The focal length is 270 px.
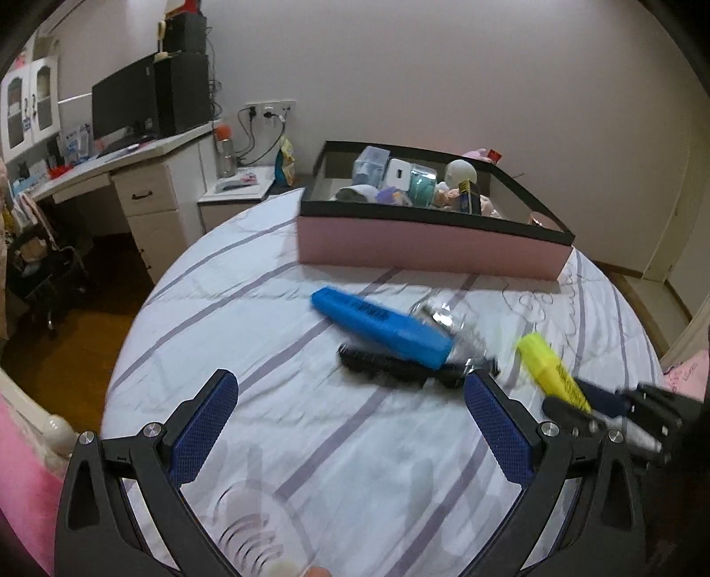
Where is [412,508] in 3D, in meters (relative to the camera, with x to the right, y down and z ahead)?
(0.031, 0.103, 0.097)

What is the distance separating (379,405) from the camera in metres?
0.141

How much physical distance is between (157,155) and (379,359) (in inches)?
38.55

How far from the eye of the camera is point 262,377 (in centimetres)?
15.0

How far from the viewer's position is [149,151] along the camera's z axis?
655mm

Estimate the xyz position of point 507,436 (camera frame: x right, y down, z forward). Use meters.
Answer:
(0.051, 0.046, 0.067)

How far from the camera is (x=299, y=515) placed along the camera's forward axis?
9.3 cm

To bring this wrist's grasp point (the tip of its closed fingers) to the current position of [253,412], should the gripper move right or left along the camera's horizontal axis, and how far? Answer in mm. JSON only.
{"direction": "left", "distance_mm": 51}

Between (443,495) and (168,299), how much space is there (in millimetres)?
232

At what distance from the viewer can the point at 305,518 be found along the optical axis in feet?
0.304

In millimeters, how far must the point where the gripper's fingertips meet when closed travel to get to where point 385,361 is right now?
29

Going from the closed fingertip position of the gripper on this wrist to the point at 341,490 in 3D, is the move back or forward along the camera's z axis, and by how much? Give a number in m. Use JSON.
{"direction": "back", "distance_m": 0.025}

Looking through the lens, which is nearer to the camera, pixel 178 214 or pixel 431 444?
pixel 431 444

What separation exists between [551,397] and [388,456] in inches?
4.54

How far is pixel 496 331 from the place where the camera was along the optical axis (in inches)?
7.27

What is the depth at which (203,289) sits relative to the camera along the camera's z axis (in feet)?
0.653

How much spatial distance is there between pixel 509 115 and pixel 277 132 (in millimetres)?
1183

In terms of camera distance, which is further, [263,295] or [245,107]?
[245,107]

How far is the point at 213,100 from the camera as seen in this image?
967 millimetres

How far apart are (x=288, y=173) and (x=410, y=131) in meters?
0.616

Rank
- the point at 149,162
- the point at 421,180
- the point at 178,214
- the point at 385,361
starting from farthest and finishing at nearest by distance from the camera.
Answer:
1. the point at 178,214
2. the point at 149,162
3. the point at 421,180
4. the point at 385,361

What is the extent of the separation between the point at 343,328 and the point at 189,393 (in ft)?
0.355

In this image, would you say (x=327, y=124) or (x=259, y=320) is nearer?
(x=259, y=320)

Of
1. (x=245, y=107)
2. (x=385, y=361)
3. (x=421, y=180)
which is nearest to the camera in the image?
(x=385, y=361)

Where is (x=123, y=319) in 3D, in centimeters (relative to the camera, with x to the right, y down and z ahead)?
(-112.3, 13.7, 101.7)

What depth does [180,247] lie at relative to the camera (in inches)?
37.28

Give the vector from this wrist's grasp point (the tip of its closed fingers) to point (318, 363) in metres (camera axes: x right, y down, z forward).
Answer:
(-0.017, 0.008, 0.030)
